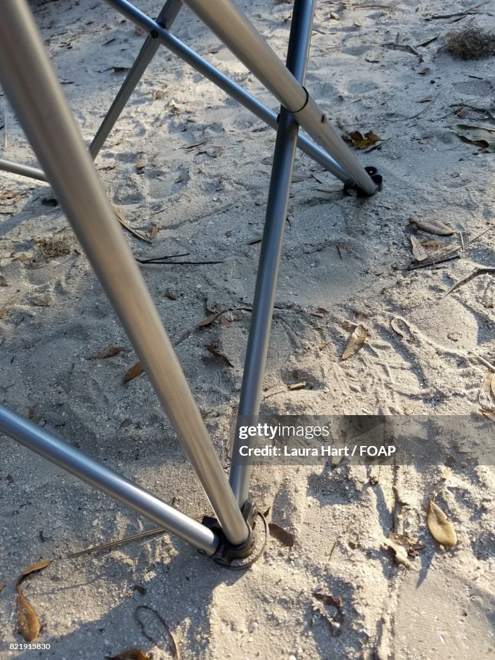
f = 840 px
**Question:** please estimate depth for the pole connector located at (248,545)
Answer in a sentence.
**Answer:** As far as I can tell, the pole connector located at (248,545) is 67.6 centimeters from the camera.

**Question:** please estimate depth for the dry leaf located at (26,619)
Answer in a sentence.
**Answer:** As far as I can tell, the dry leaf located at (26,619) is 67.2 centimeters from the camera.

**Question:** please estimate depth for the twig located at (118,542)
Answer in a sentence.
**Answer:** As far as I can tell, the twig located at (118,542) is 70.9 centimeters from the camera.

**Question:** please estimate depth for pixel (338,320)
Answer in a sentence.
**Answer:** As far as I can tell, pixel (338,320) is 87.8 centimeters from the camera.

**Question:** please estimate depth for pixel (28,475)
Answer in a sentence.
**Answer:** As far as I can tell, pixel (28,475) is 77.4 centimeters from the camera.

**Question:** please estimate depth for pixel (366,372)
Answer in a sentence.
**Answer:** As far as I can tell, pixel (366,372) is 81.5 centimeters from the camera.

